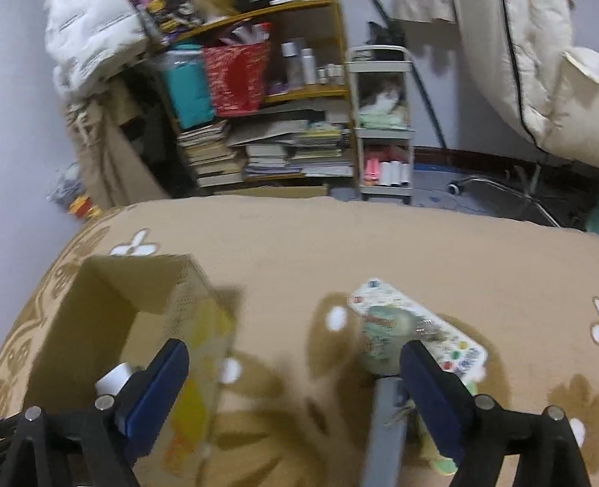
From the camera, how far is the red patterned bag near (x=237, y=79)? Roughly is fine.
approximately 77 centimeters
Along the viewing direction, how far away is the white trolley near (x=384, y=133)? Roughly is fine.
approximately 86 centimeters
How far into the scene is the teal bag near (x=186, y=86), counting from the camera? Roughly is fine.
approximately 82 centimeters
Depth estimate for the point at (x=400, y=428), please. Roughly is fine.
approximately 17 centimeters
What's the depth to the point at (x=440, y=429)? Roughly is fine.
approximately 6 centimeters
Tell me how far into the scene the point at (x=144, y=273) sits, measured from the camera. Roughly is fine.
approximately 24 centimeters
